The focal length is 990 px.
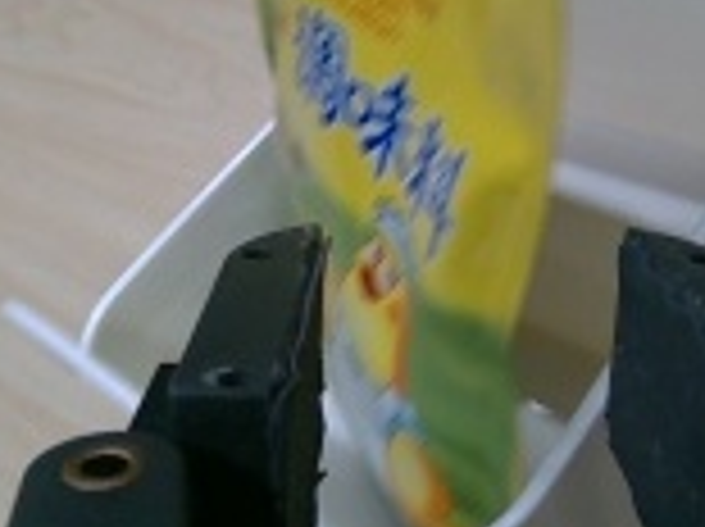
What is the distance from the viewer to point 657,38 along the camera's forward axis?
0.27 m

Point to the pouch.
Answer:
[397, 29]

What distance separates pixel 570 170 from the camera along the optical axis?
30.4 centimetres

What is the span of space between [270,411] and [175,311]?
193 millimetres

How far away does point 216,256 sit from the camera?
0.26 m

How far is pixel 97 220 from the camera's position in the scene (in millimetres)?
358

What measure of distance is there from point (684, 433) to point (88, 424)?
0.802 feet

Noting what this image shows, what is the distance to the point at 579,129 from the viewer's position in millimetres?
307

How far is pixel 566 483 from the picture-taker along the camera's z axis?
0.16 meters

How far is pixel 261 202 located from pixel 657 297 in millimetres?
187

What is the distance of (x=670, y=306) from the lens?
8.4 centimetres

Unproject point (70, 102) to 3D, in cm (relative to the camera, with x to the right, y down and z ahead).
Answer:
(-11.7, -6.7, 41.1)

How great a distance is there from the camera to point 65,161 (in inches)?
15.23

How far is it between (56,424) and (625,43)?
0.661 ft

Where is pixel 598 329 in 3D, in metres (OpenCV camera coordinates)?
(0.065, 0.017, 0.260)
